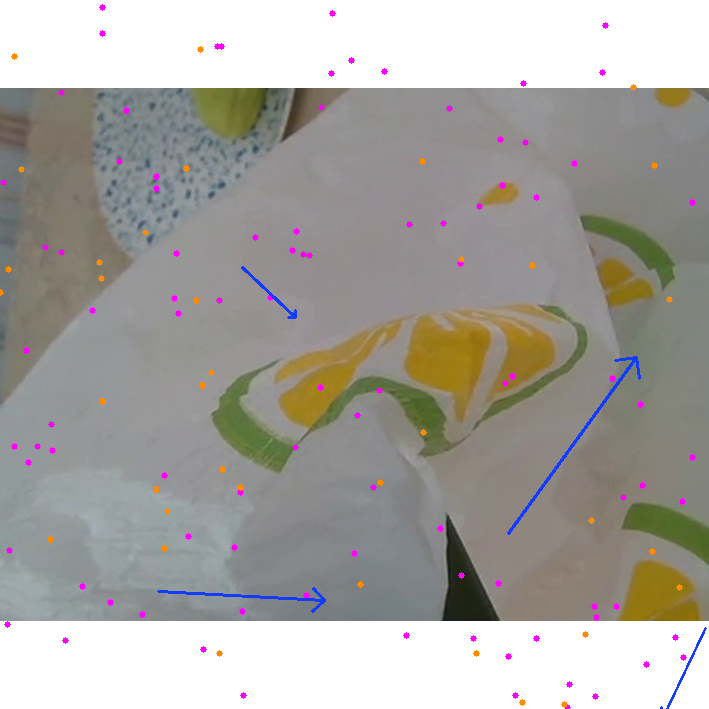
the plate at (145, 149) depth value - 0.52 m
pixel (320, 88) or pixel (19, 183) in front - pixel (320, 88)
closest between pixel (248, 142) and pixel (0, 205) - pixel (248, 142)
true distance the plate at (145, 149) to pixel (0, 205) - 0.31 m
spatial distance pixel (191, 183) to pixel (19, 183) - 0.38 m
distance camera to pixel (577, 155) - 0.22 m
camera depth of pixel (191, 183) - 0.47 m
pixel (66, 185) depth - 0.62 m
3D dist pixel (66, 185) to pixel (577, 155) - 0.53 m
